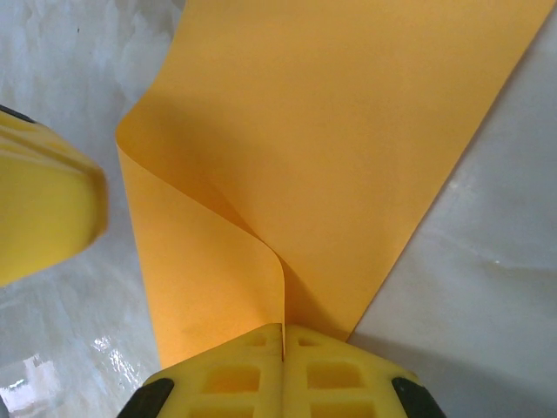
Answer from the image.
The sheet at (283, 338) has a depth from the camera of 8 centimeters.
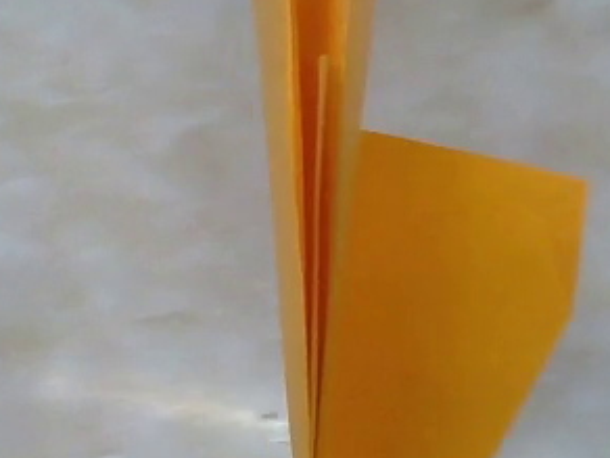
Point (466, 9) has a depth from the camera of 26 centimeters.
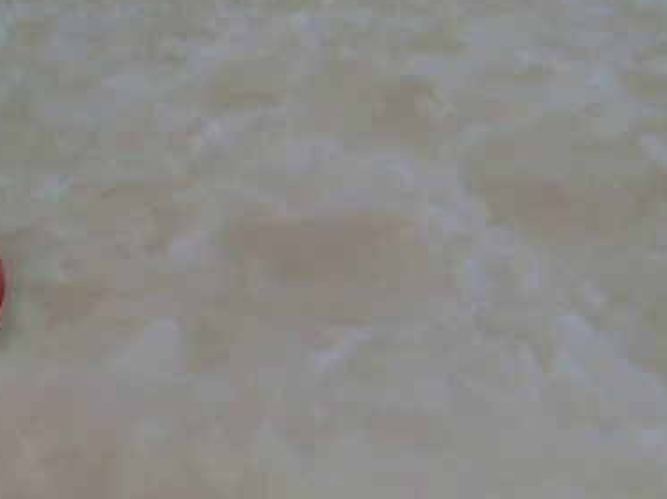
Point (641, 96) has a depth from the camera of 27 centimeters.
